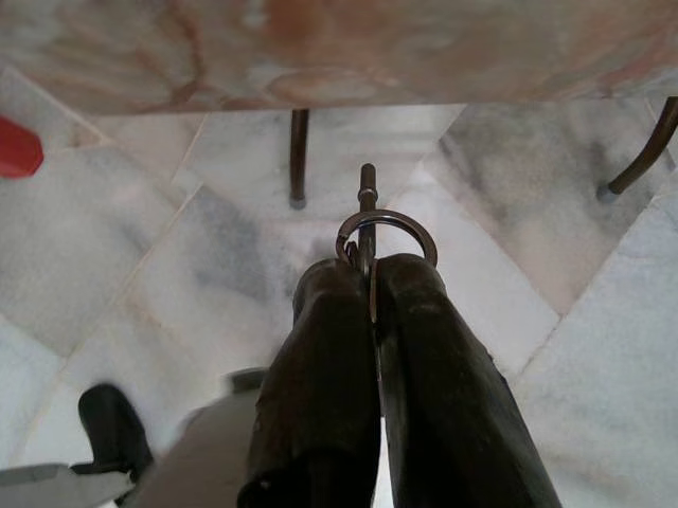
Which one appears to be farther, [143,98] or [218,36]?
[143,98]

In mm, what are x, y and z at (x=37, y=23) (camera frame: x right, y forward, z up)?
(-193, 278, 144)

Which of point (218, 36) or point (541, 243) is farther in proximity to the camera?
point (541, 243)

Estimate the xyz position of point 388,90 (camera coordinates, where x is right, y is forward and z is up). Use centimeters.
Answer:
(4.7, 38.6, 14.1)

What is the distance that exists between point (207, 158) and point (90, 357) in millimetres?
347

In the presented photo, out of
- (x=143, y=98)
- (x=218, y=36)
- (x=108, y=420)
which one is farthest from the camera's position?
(x=108, y=420)

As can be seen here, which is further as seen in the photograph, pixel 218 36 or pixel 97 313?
pixel 97 313

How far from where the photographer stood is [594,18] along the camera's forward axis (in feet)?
0.969

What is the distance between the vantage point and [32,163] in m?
0.648

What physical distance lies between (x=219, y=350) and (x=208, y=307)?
6.7 centimetres

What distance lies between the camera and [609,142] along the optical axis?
26.60 inches

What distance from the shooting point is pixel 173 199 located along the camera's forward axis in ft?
2.154

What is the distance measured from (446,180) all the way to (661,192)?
34.6 cm

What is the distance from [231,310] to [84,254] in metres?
0.241

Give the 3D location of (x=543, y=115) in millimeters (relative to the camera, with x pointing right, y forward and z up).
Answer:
(332, 677, 207)

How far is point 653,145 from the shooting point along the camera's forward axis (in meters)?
0.546

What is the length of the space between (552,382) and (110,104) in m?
0.684

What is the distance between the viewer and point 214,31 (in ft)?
0.957

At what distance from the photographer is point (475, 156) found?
2.197ft

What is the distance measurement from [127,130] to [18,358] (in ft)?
1.247

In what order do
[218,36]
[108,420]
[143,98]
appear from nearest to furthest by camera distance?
[218,36] < [143,98] < [108,420]

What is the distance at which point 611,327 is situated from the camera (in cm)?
65.4

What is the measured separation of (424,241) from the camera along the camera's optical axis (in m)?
0.126
